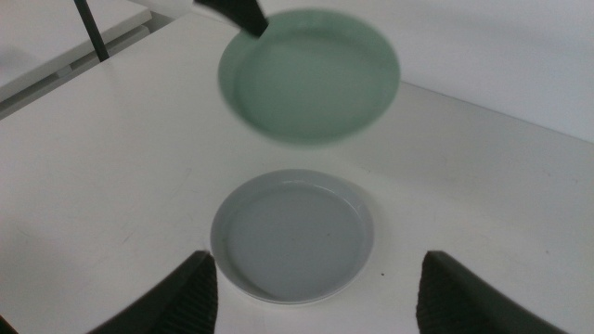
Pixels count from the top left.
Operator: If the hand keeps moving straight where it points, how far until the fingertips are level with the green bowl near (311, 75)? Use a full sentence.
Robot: The gripper's remaining advance to be level with the green bowl near (311, 75) is 33.3 cm.
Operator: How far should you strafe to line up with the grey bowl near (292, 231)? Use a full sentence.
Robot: The lateral move that lines the hand up with the grey bowl near (292, 231) is 1.3 cm left.
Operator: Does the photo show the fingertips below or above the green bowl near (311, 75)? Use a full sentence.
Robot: In the photo, the fingertips are below the green bowl near (311, 75).
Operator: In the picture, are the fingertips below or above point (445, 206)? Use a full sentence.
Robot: In the picture, the fingertips are below point (445, 206).
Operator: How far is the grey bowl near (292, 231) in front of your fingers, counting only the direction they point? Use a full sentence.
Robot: To be level with the grey bowl near (292, 231), the gripper must still advance 33.4 cm.
